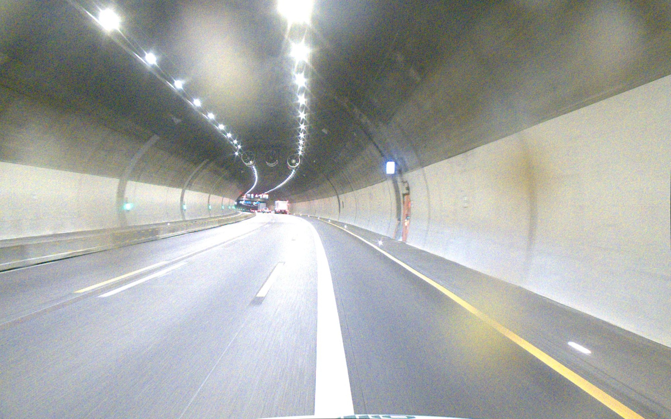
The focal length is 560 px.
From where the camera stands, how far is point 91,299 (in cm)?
930

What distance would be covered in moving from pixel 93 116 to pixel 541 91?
23.2m

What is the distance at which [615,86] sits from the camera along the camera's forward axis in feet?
24.8

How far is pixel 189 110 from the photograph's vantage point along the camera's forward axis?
35.5 meters

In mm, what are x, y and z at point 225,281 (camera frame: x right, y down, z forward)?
(-2432, 1519, 11921)

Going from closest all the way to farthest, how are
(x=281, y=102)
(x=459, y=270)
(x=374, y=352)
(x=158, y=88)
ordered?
(x=374, y=352)
(x=459, y=270)
(x=158, y=88)
(x=281, y=102)

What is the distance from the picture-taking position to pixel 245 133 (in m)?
50.5

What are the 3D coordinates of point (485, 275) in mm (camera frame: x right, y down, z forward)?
(3461, 1586, 13468)

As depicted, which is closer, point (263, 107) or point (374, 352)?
point (374, 352)

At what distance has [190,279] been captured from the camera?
12.3 meters

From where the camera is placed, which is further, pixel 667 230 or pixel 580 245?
pixel 580 245

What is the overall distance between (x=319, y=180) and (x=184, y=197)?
22978mm

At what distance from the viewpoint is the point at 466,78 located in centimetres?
1250

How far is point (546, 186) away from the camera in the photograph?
10570 mm

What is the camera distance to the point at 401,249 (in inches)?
858

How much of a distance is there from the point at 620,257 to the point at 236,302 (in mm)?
5824

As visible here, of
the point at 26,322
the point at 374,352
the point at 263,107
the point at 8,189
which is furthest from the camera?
the point at 263,107

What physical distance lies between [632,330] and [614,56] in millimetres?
3380

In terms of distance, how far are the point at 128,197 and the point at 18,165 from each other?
15185mm

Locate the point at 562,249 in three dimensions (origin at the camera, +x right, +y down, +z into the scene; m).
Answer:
(3.87, 0.73, 9.87)

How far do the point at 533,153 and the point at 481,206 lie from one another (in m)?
4.07

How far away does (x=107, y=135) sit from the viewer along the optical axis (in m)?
30.1

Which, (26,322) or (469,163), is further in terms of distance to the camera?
(469,163)
